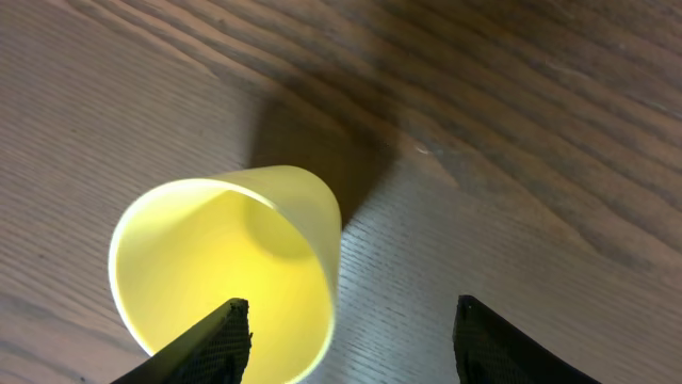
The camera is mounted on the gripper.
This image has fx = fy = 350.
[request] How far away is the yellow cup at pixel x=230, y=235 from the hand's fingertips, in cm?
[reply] 10 cm.
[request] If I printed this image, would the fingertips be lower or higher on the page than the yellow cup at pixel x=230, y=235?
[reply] Lower.
